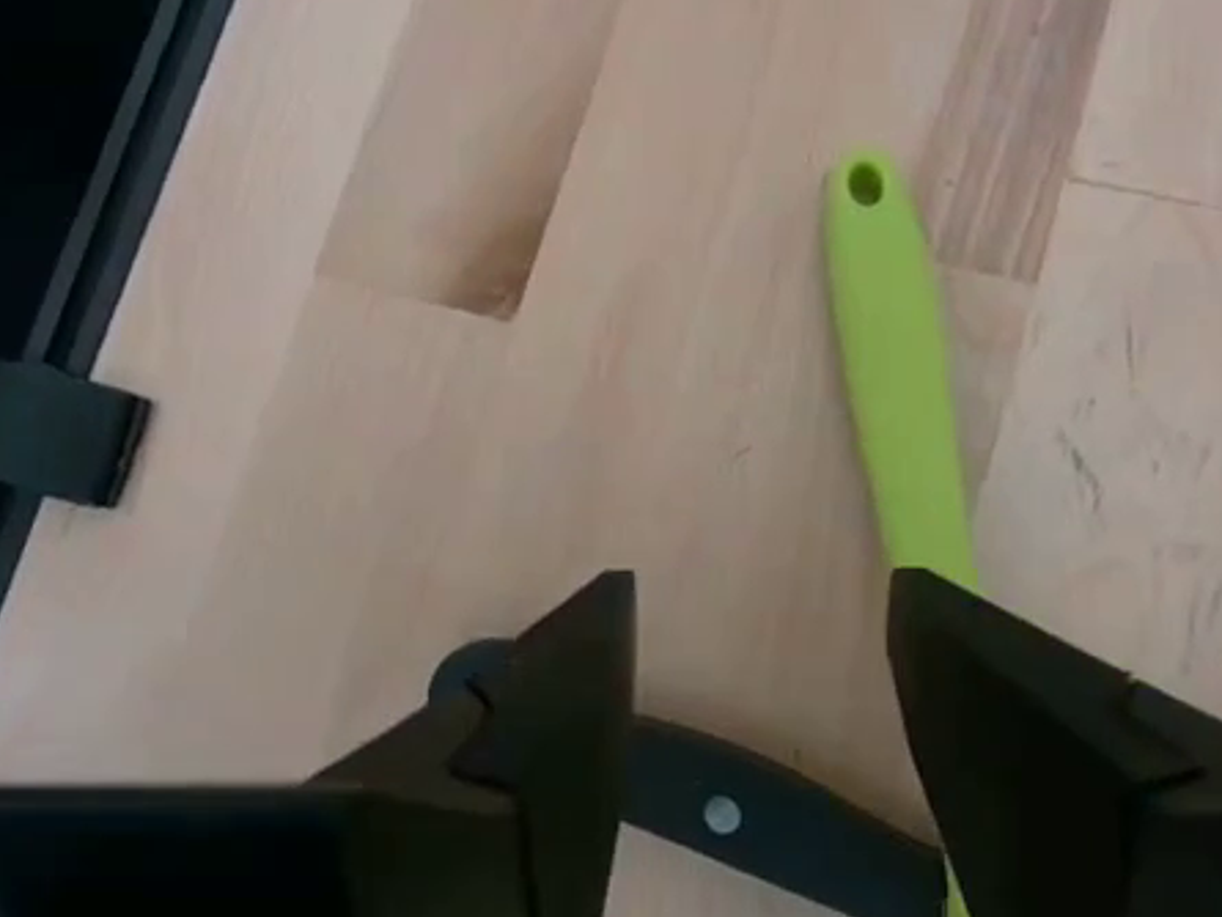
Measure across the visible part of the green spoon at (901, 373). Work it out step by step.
Physical size ≈ 1.6 cm
Edges: (847, 381), (945, 368)
Apparent size = √((945 - 847)² + (381 - 368)²) = 99 px
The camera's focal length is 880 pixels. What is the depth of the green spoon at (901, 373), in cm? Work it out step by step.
Distance = focal length × physical size / apparent size = 880 × 1.6 / 99 = 14.2 cm
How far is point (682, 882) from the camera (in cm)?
15.4
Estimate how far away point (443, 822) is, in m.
0.045
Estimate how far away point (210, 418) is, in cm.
18.6
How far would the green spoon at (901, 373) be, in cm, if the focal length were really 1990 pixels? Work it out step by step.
Distance = focal length × physical size / apparent size = 1990 × 1.6 / 99 = 32.2 cm
